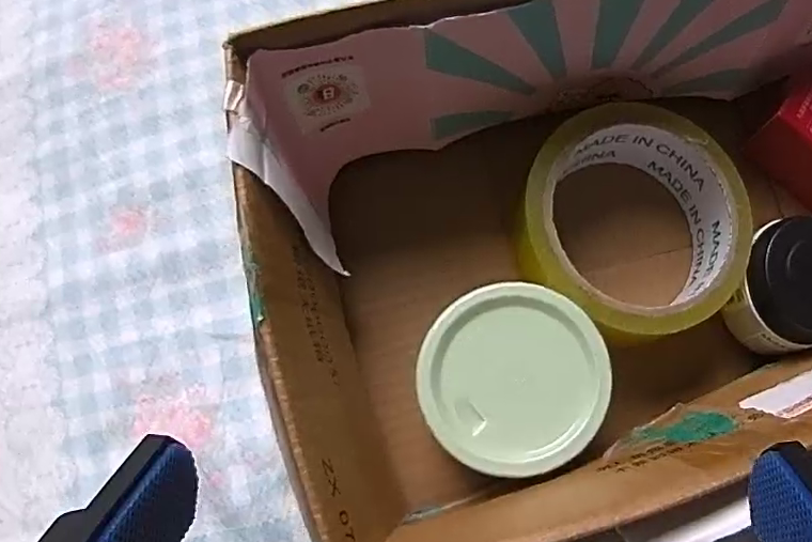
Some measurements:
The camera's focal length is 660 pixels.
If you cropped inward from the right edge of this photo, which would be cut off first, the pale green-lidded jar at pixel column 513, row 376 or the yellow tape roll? The yellow tape roll.
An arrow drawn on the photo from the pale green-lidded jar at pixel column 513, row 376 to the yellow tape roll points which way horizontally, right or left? Right.
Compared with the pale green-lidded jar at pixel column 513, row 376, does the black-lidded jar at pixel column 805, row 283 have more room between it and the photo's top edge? No.
